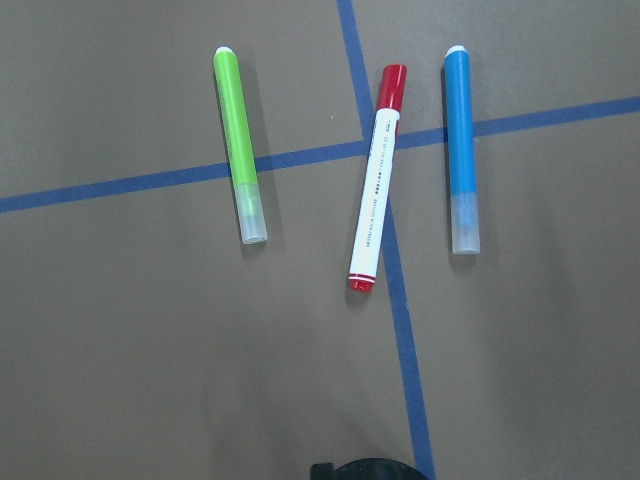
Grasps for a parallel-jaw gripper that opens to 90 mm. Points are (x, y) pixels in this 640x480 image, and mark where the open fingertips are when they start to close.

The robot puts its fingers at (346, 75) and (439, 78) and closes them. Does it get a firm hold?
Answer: No

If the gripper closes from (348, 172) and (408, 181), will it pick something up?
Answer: Yes

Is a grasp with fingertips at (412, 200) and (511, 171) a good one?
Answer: Yes

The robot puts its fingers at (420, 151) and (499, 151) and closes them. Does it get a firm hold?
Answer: Yes

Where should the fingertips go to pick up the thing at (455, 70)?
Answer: [[430, 149], [489, 148]]

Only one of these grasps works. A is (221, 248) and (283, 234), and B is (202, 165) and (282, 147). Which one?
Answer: B

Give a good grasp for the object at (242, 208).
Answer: [[212, 150], [268, 138]]

